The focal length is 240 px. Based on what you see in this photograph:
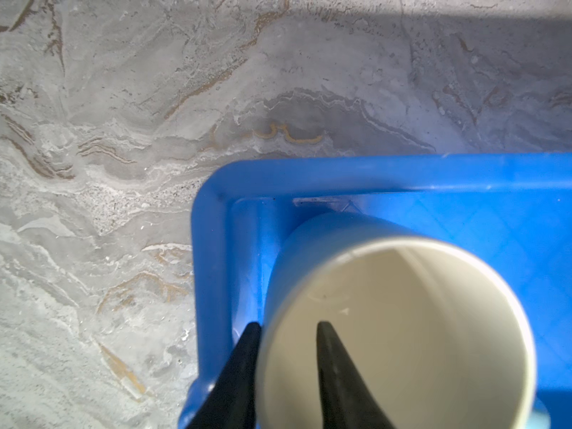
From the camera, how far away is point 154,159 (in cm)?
16.9

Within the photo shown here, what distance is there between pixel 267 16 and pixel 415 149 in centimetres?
13.7

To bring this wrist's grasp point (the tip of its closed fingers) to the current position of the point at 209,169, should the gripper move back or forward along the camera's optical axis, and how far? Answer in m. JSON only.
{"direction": "forward", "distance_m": 0.074}

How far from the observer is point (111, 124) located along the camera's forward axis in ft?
0.543

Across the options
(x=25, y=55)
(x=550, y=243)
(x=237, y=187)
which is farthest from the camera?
(x=550, y=243)

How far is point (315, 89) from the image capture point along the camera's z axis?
6.54 inches

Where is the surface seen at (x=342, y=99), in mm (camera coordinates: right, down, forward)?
(40, -78, 167)

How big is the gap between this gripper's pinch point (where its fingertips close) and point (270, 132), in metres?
0.125

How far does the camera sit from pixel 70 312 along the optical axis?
0.181 m

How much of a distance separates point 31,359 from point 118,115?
0.178 metres

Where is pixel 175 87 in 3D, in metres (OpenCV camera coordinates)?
(-0.077, -0.082, 0.164)

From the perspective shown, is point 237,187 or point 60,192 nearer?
point 237,187

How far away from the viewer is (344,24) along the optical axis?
161 millimetres

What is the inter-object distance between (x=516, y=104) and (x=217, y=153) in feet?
0.735

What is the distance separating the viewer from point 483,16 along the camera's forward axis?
16.3 cm

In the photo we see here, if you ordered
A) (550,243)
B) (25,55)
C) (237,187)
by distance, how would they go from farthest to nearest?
(550,243)
(25,55)
(237,187)

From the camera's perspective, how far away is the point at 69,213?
0.564 feet

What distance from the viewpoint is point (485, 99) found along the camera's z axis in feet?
0.559

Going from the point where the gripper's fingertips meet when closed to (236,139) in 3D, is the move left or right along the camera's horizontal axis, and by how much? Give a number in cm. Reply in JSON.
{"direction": "left", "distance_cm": 3.7}

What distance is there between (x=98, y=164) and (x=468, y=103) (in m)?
0.270

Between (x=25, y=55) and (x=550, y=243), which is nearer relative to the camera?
(x=25, y=55)

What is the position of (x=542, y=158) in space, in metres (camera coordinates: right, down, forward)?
(0.087, -0.018, 0.078)

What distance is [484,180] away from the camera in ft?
0.256

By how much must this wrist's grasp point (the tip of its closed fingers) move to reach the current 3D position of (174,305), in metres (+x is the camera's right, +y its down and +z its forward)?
(-0.084, 0.016, 0.086)

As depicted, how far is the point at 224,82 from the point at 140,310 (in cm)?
16.6

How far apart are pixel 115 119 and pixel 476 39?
0.263 metres
